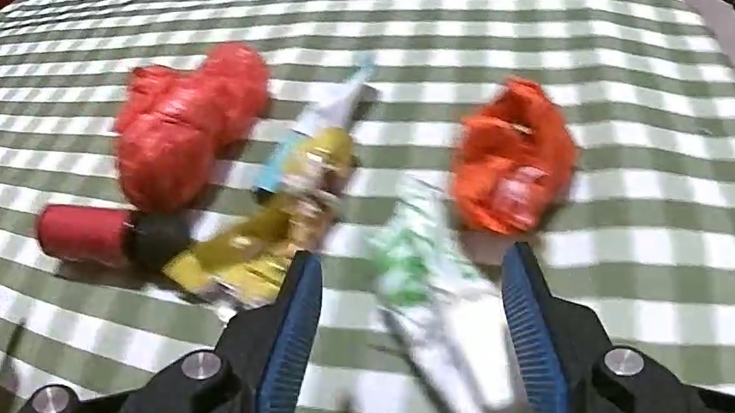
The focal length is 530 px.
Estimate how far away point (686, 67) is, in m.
0.243
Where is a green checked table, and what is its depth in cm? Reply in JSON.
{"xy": [617, 34], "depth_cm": 26.4}
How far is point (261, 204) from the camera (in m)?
0.197
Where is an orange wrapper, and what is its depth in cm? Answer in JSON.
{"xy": [511, 168], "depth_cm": 16.9}
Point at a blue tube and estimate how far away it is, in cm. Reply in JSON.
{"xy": [324, 114], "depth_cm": 22.0}
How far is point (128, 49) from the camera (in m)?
0.312
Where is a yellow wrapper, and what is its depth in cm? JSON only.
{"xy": [283, 226], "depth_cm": 17.6}
